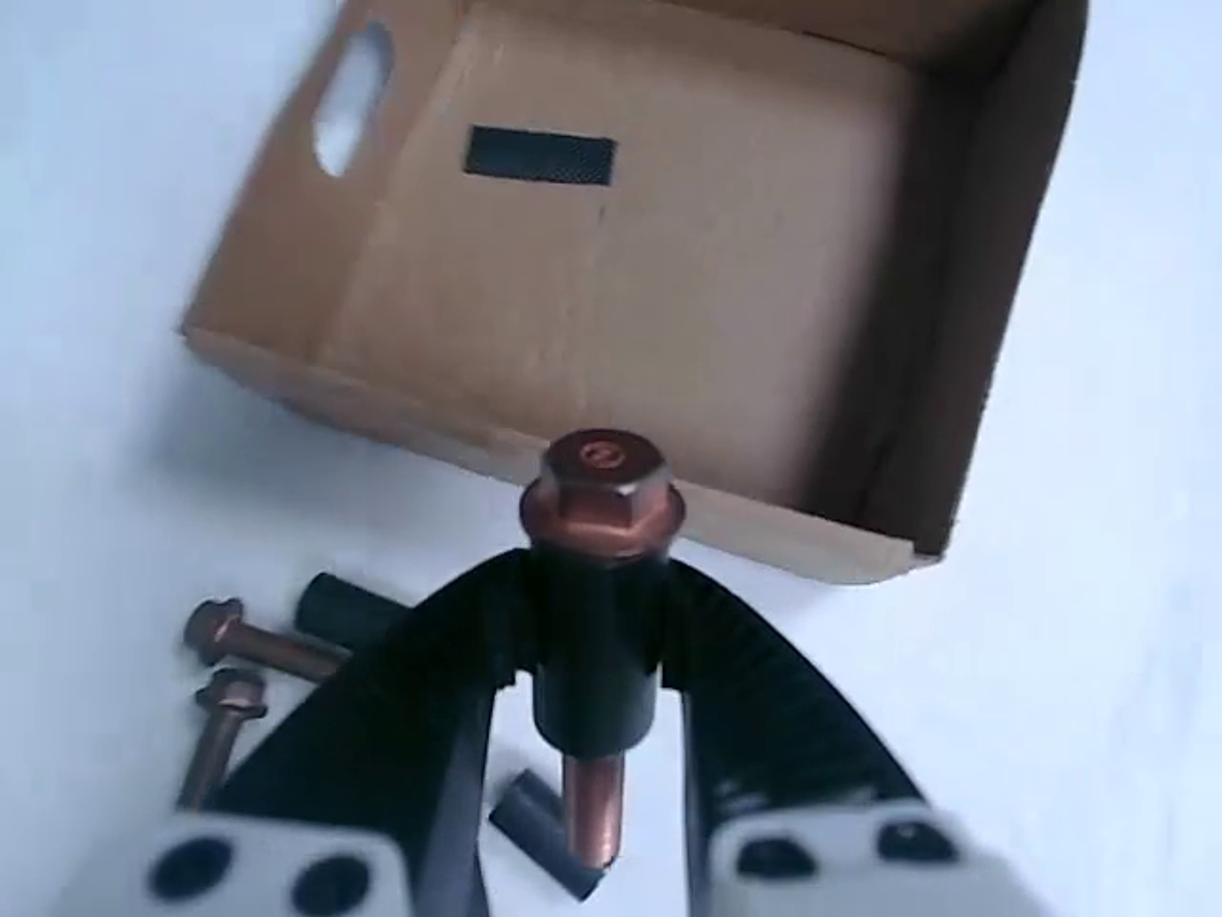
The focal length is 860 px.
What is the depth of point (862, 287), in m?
0.27
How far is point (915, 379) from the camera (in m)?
0.26
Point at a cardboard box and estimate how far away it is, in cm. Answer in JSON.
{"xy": [631, 287], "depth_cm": 27.7}
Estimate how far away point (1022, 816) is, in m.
0.24
